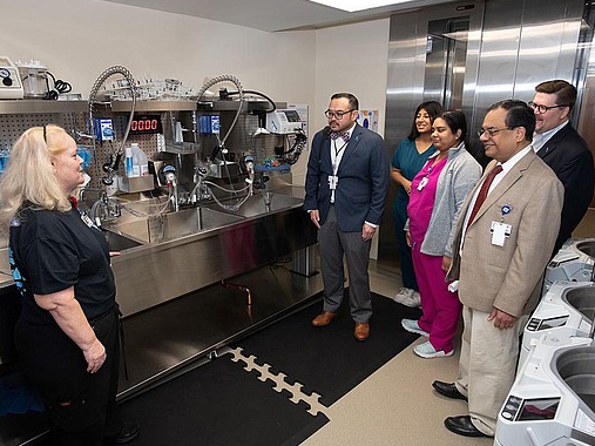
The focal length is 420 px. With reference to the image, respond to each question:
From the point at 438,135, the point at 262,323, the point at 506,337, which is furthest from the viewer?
the point at 262,323

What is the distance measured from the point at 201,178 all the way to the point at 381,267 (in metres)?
2.00

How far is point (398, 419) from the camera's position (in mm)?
2196

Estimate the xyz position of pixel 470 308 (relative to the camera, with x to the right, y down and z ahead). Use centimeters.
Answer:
(82, 41, 200)

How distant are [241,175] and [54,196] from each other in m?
1.98

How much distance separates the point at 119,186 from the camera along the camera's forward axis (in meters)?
2.64

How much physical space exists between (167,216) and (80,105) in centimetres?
89

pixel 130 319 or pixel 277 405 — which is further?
pixel 130 319

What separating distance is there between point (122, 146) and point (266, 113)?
1.15m

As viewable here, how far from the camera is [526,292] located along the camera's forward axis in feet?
5.76

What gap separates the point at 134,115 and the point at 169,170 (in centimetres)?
41

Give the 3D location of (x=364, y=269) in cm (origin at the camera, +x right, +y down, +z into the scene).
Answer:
(45, 32, 285)

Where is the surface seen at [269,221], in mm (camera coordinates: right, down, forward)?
(-198, -12, 2890)

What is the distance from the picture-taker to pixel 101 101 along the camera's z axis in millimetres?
2406

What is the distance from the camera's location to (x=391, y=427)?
2.14m

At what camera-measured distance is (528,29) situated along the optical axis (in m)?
2.98

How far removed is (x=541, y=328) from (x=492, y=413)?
79 centimetres

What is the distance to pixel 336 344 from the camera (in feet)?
9.39

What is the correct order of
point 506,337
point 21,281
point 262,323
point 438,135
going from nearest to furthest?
1. point 21,281
2. point 506,337
3. point 438,135
4. point 262,323

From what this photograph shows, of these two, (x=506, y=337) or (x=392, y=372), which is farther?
(x=392, y=372)

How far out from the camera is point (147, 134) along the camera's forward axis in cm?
280

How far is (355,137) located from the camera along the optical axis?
8.88ft
